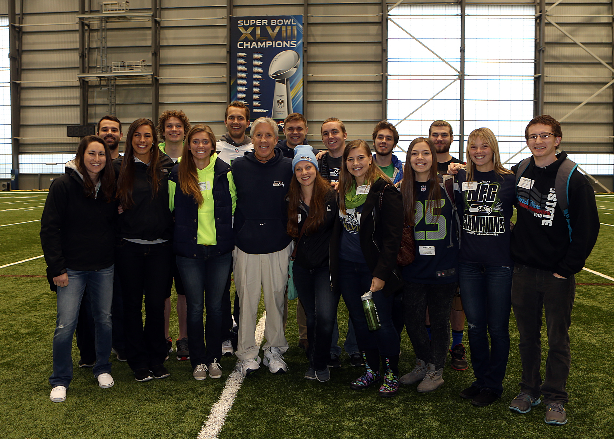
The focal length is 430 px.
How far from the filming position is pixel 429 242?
9.82 ft

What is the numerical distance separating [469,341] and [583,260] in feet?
3.11

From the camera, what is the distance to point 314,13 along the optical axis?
19.8m

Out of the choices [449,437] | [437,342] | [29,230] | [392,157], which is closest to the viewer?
[449,437]

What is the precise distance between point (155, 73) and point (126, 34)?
2783 millimetres

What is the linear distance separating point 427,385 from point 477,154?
1680 mm

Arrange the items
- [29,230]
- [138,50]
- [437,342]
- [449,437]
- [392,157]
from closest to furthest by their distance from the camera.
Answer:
[449,437]
[437,342]
[392,157]
[29,230]
[138,50]

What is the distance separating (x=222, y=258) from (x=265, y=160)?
833 mm

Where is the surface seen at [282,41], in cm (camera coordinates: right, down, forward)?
(-109, -806, 1931)

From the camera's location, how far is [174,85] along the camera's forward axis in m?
20.6

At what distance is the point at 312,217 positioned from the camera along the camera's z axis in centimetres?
315

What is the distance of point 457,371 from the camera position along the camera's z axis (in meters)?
3.49

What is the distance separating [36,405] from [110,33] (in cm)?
2245

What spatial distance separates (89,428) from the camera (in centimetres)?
265

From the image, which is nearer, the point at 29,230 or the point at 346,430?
the point at 346,430

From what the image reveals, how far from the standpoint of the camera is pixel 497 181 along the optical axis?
2.86m

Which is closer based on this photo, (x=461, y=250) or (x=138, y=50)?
(x=461, y=250)

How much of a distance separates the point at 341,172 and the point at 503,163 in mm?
20290

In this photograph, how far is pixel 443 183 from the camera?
9.91ft

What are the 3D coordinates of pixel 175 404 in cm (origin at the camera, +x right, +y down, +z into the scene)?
(-91, 128, 295)

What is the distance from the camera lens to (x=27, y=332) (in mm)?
4406

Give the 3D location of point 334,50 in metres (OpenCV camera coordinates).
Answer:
(1.29, -7.88, 19.84)

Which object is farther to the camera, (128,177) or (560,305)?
(128,177)
